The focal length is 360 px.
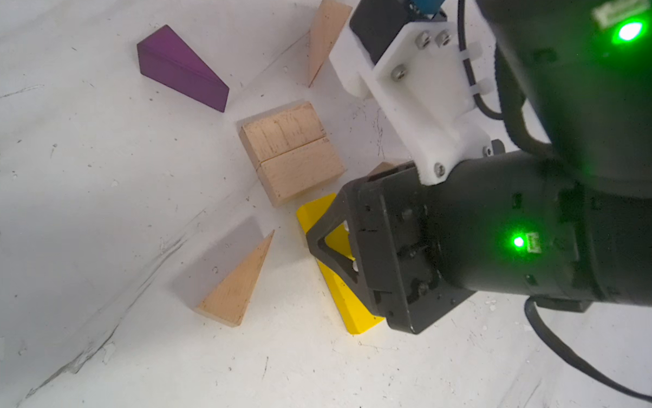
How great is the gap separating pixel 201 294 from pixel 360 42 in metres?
0.162

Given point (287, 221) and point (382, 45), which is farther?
point (287, 221)

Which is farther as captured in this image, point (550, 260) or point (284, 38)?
point (284, 38)

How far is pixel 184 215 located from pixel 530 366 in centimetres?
28.5

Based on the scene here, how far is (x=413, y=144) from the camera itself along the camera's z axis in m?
0.172

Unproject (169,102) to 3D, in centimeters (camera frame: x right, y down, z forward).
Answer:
(-11.1, -6.7, 25.0)

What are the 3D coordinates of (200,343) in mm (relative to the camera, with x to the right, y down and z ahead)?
(-77, 80, 209)

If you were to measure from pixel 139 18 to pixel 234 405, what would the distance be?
0.259 meters

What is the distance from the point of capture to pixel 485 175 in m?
0.157

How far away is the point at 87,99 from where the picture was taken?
0.228 m

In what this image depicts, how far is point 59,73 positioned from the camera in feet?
0.740

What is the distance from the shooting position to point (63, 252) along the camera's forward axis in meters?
0.194

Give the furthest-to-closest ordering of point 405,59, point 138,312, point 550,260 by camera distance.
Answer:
point 138,312 > point 405,59 > point 550,260

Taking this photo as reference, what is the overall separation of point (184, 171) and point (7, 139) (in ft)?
0.344

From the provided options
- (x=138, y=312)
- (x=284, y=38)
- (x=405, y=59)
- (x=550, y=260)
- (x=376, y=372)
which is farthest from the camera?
(x=284, y=38)

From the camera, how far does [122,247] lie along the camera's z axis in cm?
20.8

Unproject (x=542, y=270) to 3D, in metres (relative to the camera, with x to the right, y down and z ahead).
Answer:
(0.076, 0.023, 0.141)

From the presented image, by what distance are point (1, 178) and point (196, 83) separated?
13.0cm

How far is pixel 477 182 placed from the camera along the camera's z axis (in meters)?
0.158

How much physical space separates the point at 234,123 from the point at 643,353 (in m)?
0.403

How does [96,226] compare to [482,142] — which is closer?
[482,142]

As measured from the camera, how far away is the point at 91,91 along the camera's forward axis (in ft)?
0.757

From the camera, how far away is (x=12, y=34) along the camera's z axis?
22.2 cm
